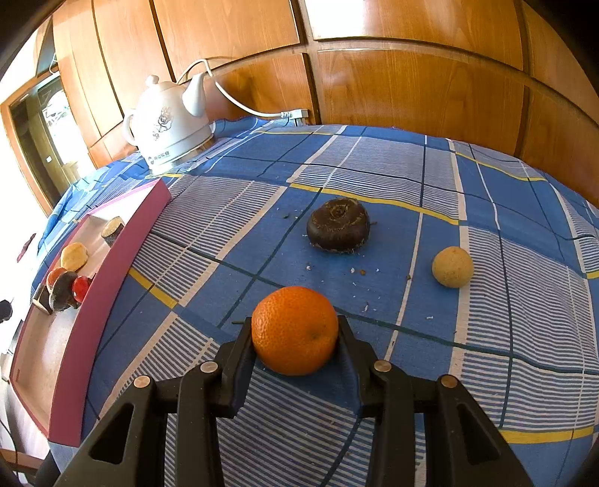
Operator: The surface at (262,173) and the surface at (219,218): distance?
Robot: ~8.2 cm
Operator: The surface at (230,346) and the surface at (325,295): distance?
Robot: ~6.6 cm
Operator: The surface at (431,226) and the surface at (276,123): distance?
Robot: ~37.0 cm
Operator: I want to know how far the surface at (183,338) is from the camera.
Robot: The surface at (183,338) sits about 12.6 cm away.
Operator: What's the camera's distance to the surface at (276,123)?
Robot: Looks like 39.4 cm.
